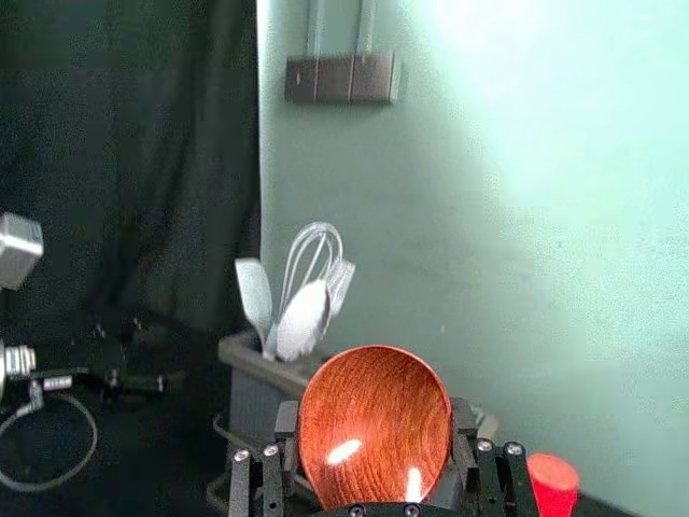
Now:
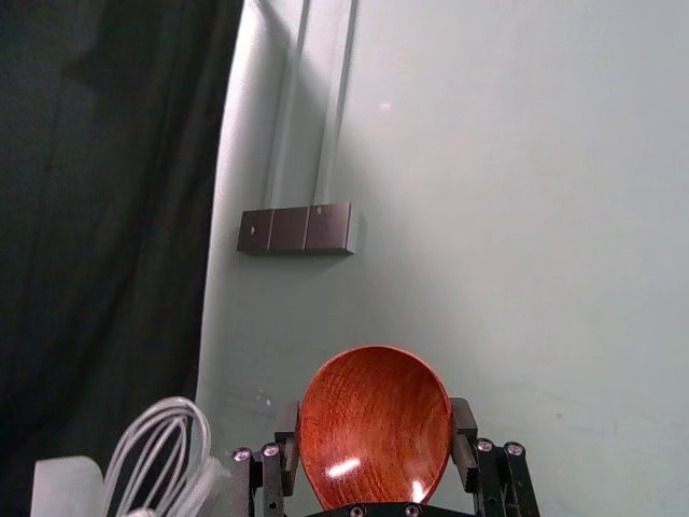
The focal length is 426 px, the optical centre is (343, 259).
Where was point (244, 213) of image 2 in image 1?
[289, 60]
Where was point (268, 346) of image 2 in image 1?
[317, 186]
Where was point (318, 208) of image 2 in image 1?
[362, 57]
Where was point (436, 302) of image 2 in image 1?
[469, 150]
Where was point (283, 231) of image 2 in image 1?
[329, 79]
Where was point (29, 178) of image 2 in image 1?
[95, 32]
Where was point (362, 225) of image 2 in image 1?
[404, 74]
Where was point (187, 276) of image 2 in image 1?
[242, 124]
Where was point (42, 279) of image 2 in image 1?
[124, 130]
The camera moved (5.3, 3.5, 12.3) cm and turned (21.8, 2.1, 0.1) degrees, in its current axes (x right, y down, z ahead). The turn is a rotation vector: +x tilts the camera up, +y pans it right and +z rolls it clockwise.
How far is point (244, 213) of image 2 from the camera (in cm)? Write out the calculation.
Match in image 1: (289, 60)
Lens distortion: small
Corrected for the turn = (289, 60) rotated by (-21.8, -2.1, -0.1) degrees = (278, 234)
Shift in x = 278 - 244 = 34 px
Pixels from centre = 278 - 343 = -65 px
Depth = (focal length * move right - pixels from centre * move ahead) / shift = (426 * 5.3 - (-65) * 12.3) / 34 = (2257.8 - (-799.5)) / 34 = 3057.3 / 34 = 89.9 cm
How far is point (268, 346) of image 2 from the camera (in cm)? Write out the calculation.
Match in image 1: (317, 186)
Lens distortion: small
Corrected for the turn = (317, 186) rotated by (-21.8, -2.1, -0.1) degrees = (301, 350)
Shift in x = 301 - 268 = 33 px
Pixels from centre = 301 - 343 = -42 px
Depth = (focal length * move right - pixels from centre * move ahead) / shift = (426 * 5.3 - (-42) * 12.3) / 33 = (2257.8 - (-516.6)) / 33 = 2774.4 / 33 = 84.1 cm
